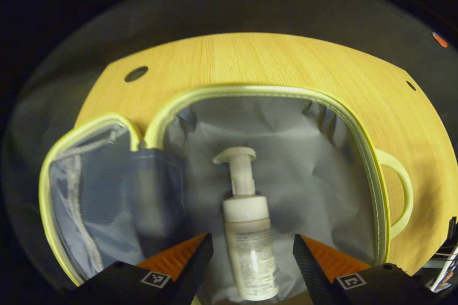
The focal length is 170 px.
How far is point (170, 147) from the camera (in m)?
0.167
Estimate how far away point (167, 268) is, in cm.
8.3
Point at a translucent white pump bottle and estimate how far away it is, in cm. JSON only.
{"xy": [246, 207], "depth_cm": 15.2}
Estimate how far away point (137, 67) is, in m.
0.236
